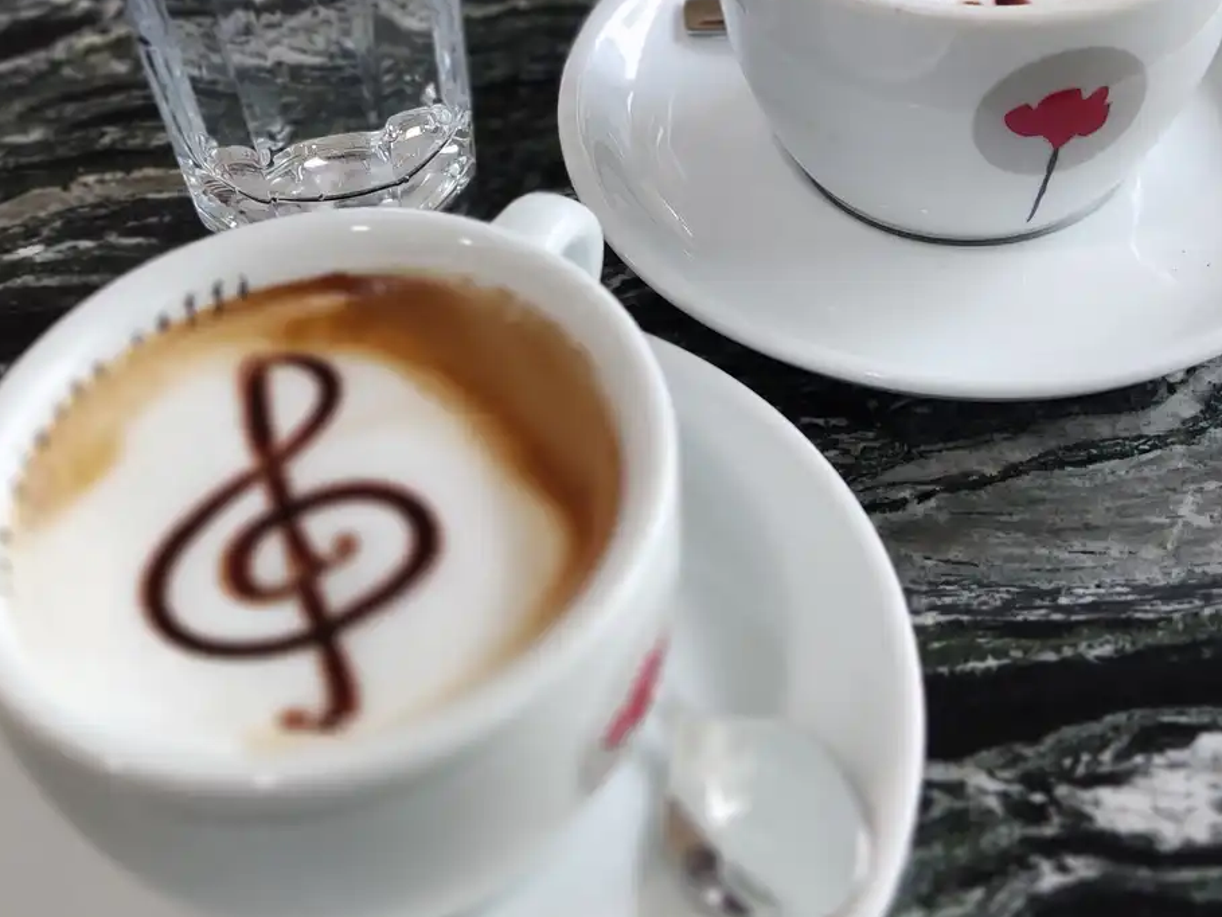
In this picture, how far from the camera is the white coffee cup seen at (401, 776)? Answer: about 27.2 cm
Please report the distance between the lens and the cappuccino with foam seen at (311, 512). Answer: about 30.8 cm
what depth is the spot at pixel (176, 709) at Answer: about 28.9 cm
